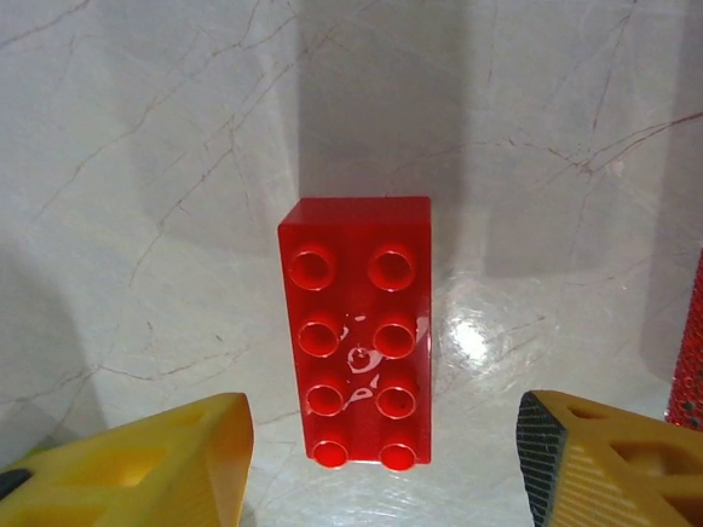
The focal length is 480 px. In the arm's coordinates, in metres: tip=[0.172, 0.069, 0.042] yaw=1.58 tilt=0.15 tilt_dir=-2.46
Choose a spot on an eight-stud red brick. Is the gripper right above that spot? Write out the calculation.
Eight-stud red brick: at (359, 335)
Going straight down, the gripper lands at: (390, 381)
Gap right in the picture ~ -0.007 m
Gap up in the picture ~ 0.010 m
Picture right, in the arm's axes = (cos(yaw), sin(yaw)) = (cos(1.58), sin(1.58)) = (-0.009, 1.000)
Picture up, in the arm's axes = (-sin(yaw), cos(yaw)) = (-1.000, -0.009)
Move = gap right * picture right + gap up * picture up = -0.007 * (-0.009, 1.000) + 0.010 * (-1.000, -0.009) = (-0.010, -0.007) m
New position = tip + move = (0.172, 0.069) + (-0.010, -0.007) = (0.162, 0.062) m
Length of the move = sqrt((-0.010)**2 + (-0.007)**2) = 0.012 m
Lined up (within 0.02 m)? 0.012 < 0.02, so yes
